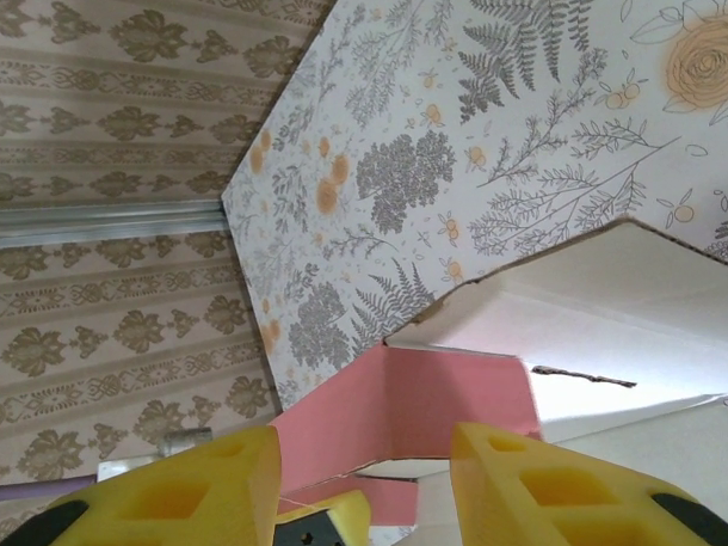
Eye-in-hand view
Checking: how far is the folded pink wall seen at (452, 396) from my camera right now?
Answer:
105 mm.
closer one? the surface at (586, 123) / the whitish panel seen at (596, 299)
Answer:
The whitish panel seen at (596, 299).
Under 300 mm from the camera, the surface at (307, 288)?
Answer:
Nope.
